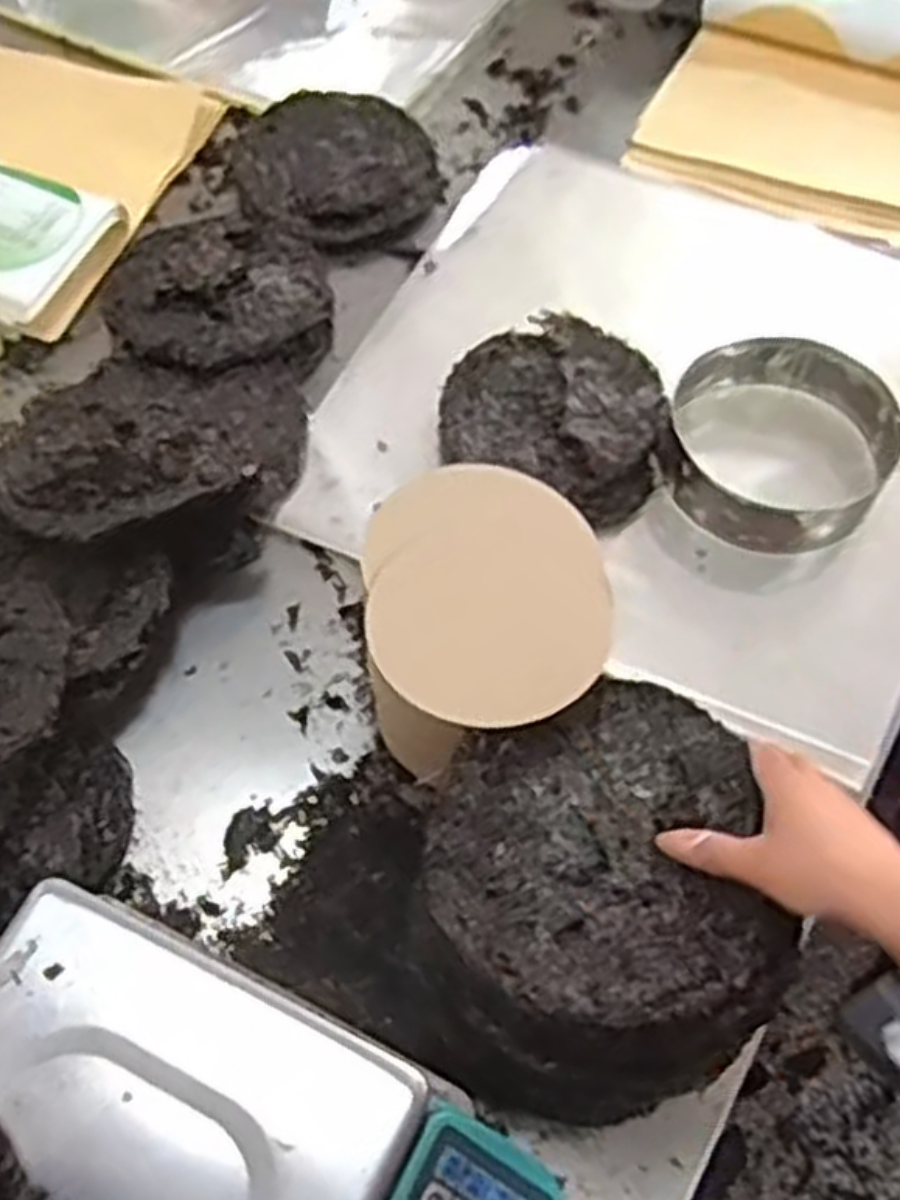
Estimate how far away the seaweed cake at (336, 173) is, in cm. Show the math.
Edge pixels: (226, 173), (441, 173)
Actual size ≈ 20.9 cm
Apparent size = 441 - 226 = 215 px
Focal length ≈ 1130 px
Distance = focal length × actual size / apparent size = 1130 × 20.9 / 215 = 109.8 cm
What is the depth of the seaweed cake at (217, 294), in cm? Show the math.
Edge pixels: (103, 296), (334, 296)
Actual size ≈ 20.3 cm
Apparent size = 334 - 103 = 231 px
Distance = focal length × actual size / apparent size = 1130 × 20.3 / 231 = 99.3 cm
